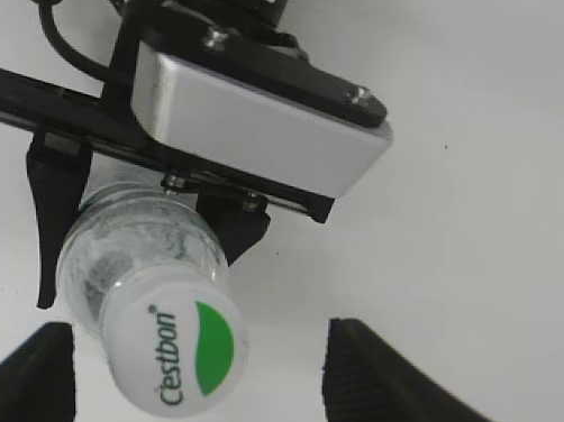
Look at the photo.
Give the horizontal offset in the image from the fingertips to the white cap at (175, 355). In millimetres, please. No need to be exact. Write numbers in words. six millimetres left
